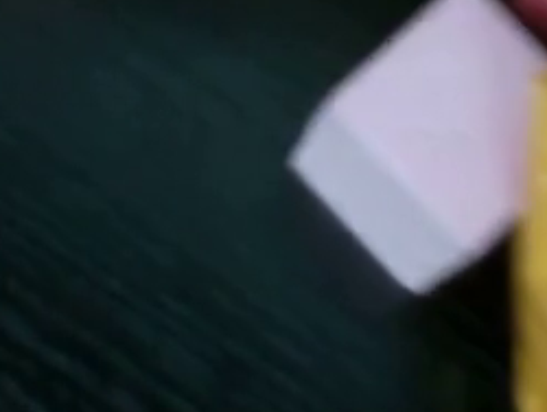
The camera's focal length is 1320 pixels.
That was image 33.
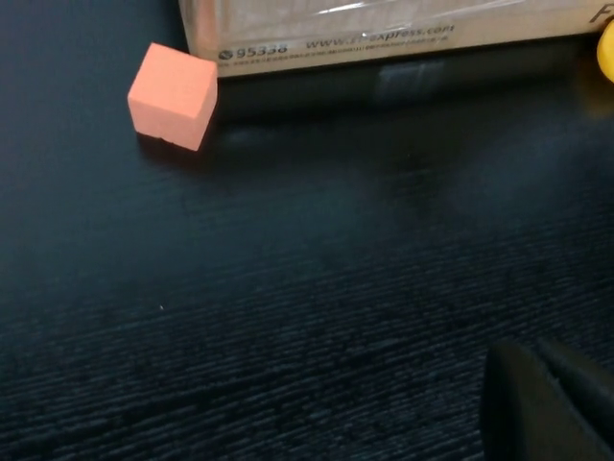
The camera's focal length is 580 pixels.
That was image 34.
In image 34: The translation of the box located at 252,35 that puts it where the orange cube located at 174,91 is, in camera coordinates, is 4 cm left, 3 cm down and 1 cm back.
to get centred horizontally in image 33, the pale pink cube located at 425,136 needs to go left.
